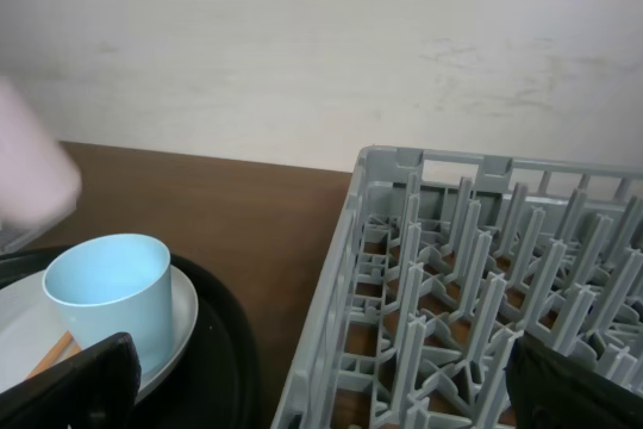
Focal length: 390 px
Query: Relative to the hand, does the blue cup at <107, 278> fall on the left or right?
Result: Left.
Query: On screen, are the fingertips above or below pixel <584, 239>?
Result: Below.
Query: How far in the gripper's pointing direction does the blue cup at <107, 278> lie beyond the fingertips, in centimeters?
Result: 17.0 centimeters.
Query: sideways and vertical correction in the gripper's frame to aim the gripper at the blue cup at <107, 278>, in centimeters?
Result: Left by 16.1 centimeters, down by 9.3 centimeters.
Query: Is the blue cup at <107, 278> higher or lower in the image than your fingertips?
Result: Higher.
